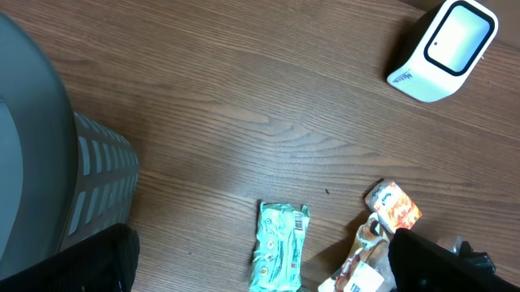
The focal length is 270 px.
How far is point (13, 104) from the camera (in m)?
0.092
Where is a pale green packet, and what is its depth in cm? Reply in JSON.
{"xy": [282, 220], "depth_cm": 36.9}
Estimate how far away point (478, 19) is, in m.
0.354
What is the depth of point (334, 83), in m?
0.414
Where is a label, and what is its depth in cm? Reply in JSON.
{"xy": [367, 278], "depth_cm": 36.2}
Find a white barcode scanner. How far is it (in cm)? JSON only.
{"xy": [453, 32], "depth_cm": 35.8}
